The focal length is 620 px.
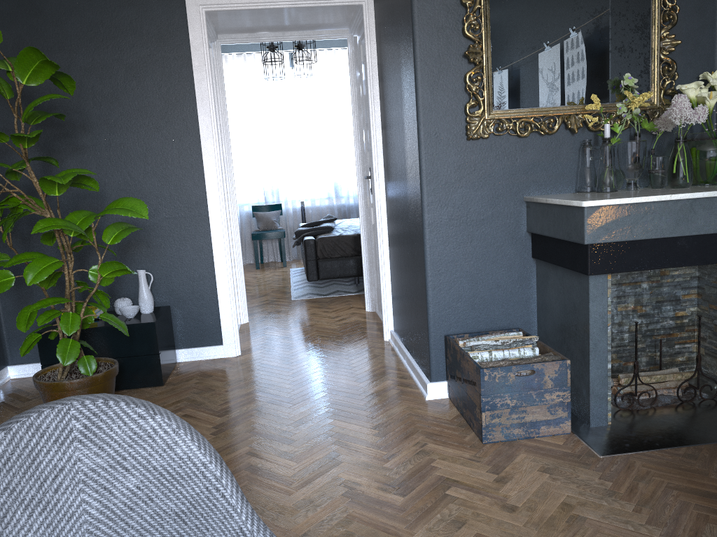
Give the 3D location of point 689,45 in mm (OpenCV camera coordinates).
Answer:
(1595, -1126, 2993)

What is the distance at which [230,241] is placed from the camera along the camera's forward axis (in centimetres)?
485

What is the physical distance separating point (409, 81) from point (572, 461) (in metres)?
1.86

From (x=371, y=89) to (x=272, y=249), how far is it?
488 cm

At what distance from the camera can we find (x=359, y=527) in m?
2.03

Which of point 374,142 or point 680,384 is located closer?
point 680,384

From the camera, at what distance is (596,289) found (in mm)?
2547

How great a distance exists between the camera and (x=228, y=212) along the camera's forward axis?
4.81 m

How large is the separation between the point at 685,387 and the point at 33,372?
148 inches

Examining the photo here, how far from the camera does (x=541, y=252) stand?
2.95 meters

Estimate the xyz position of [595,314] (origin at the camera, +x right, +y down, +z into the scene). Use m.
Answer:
(0.98, 0.15, 2.56)

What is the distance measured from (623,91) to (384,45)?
1.36 metres

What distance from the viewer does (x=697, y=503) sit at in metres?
2.03

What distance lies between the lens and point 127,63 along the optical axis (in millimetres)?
3772

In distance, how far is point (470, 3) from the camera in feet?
9.18

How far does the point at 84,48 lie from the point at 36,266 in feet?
5.62

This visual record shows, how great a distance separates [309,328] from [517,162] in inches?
89.1

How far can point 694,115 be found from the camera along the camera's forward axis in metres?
2.65

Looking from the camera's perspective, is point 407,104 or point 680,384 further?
point 407,104

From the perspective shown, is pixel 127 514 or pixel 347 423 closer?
pixel 127 514

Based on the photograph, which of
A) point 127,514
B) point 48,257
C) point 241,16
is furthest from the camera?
point 241,16

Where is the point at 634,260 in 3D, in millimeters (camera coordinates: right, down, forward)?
(1117, -73, 2510)

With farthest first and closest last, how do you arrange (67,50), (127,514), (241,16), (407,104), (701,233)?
(241,16)
(67,50)
(407,104)
(701,233)
(127,514)
